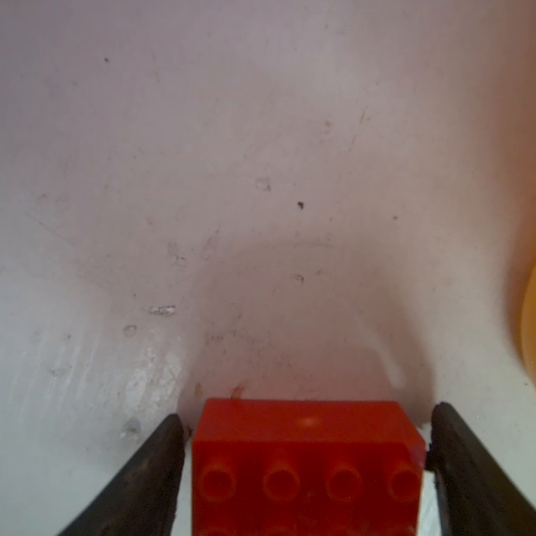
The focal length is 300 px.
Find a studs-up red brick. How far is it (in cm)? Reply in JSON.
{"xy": [301, 467], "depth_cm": 7.7}
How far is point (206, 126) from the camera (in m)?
0.09
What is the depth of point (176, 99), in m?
0.09
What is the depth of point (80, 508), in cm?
10.0
